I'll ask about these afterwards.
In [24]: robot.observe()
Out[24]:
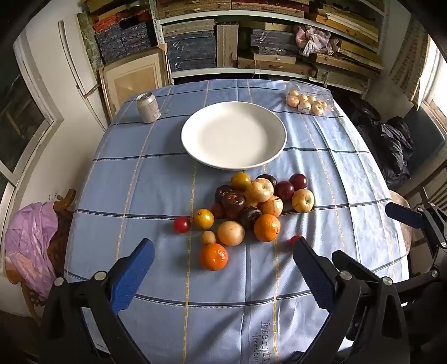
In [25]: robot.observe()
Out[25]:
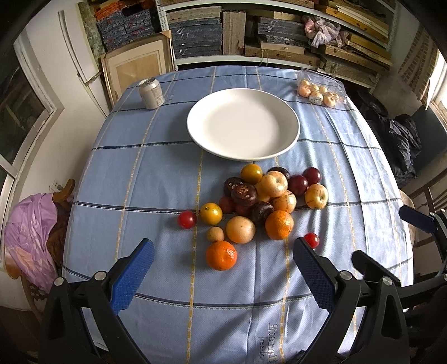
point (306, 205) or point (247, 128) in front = point (306, 205)
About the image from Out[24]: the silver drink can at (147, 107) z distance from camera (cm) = 43.0
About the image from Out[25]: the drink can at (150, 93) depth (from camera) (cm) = 39.4
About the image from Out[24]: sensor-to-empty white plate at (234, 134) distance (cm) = 42.4
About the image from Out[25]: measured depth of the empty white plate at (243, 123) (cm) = 38.6
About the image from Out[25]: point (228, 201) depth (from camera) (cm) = 28.4
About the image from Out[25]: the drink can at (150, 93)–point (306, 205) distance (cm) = 47.6
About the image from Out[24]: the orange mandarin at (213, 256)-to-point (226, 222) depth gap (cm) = 3.9
